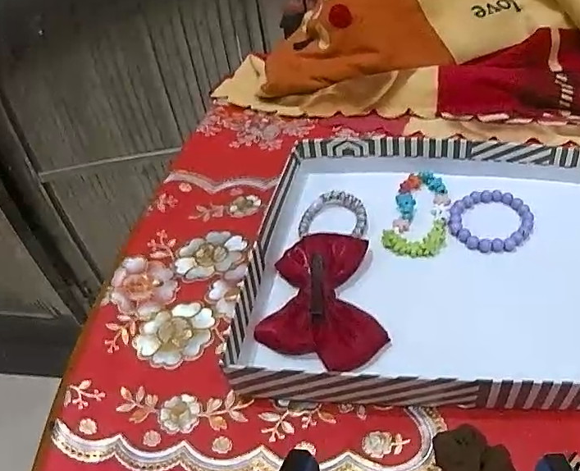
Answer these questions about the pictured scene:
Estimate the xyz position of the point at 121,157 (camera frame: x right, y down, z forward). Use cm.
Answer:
(-37.0, -17.9, 105.0)

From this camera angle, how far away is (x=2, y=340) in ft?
5.220

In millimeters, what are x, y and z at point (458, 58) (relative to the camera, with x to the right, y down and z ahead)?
(178, -210, 535)

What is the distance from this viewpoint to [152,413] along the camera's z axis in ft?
1.029

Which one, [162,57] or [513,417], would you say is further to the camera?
[162,57]

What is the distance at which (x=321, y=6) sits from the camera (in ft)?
1.901

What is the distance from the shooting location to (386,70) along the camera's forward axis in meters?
0.539

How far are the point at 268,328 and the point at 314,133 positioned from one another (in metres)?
0.259

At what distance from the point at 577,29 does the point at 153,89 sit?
2.365 feet

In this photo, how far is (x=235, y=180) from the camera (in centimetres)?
48.4

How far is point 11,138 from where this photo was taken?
1043mm

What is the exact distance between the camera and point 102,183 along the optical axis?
3.640ft

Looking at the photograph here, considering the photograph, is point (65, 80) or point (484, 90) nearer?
point (484, 90)

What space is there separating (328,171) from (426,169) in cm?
8.6

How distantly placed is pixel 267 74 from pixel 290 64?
0.101 feet

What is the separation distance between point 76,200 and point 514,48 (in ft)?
3.302

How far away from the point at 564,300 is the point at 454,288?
7.8 centimetres

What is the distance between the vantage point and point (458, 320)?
31.3cm

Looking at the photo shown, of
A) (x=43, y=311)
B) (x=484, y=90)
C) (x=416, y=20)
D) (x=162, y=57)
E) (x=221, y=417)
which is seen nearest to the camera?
(x=221, y=417)

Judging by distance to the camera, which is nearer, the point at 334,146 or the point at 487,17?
the point at 334,146

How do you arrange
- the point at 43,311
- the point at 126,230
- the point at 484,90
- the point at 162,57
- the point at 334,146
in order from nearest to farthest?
the point at 334,146 → the point at 484,90 → the point at 162,57 → the point at 126,230 → the point at 43,311

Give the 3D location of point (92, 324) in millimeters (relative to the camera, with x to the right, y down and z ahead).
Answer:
(-155, 59, 367)

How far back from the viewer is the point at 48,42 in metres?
0.872
